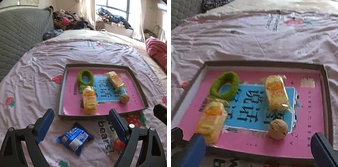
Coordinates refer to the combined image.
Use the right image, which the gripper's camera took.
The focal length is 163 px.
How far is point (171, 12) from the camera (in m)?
0.794
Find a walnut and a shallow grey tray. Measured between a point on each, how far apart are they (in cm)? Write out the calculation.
Walnut: pixel (278, 129), depth ≈ 25.4 cm
Shallow grey tray: pixel (328, 100), depth ≈ 28.4 cm
Difference across the image ≈ 11.0 cm
Depth difference = 28.4 − 25.4 = 3.0 cm
Total distance = √(difference across the image² + depth difference²) = √(11.0² + 3.0²) = 11.4 cm
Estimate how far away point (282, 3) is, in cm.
90.7
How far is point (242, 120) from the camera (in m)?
0.305
